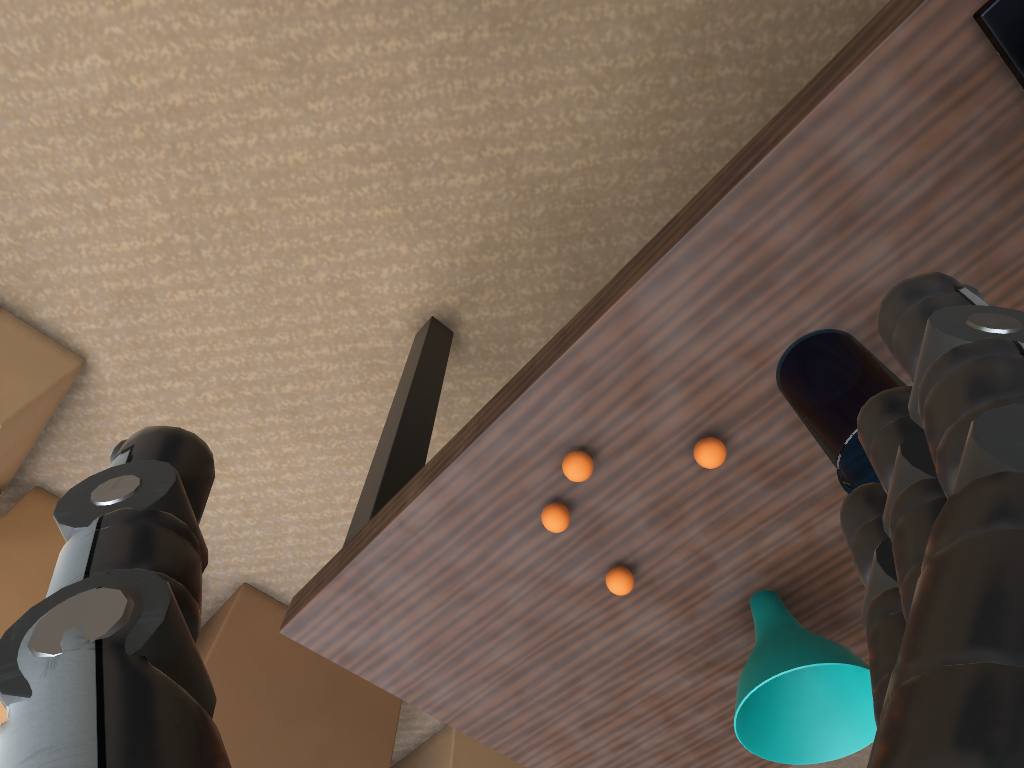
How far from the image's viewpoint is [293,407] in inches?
59.17

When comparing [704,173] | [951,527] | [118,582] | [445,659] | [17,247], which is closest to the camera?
[951,527]

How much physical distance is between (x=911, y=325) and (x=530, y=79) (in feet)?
3.917

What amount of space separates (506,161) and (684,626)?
35.12 inches

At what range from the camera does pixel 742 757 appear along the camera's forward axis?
2.632 ft

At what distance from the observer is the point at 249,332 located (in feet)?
4.641

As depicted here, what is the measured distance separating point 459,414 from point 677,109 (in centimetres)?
77.6

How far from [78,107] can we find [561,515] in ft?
3.979

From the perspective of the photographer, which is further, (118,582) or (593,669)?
(593,669)

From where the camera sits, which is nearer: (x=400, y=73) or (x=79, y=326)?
(x=400, y=73)

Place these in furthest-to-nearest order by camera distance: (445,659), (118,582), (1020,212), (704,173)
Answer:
(704,173) → (445,659) → (1020,212) → (118,582)

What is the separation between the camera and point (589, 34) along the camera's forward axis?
1139 mm

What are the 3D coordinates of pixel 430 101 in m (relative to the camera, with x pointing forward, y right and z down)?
(1.192, -0.148, -0.514)

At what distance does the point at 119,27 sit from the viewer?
44.93 inches

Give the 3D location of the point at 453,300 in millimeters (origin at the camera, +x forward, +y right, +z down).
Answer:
(1375, -123, -175)

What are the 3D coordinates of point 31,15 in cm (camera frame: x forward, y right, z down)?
(113.4, -83.2, -63.8)

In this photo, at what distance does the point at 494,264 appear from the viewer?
1.337 meters

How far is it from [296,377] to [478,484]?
3.195 ft

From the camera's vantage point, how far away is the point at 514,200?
127.5 cm

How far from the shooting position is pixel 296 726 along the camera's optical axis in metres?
1.580

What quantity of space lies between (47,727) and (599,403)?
0.512 meters

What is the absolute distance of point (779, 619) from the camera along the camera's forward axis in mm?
626
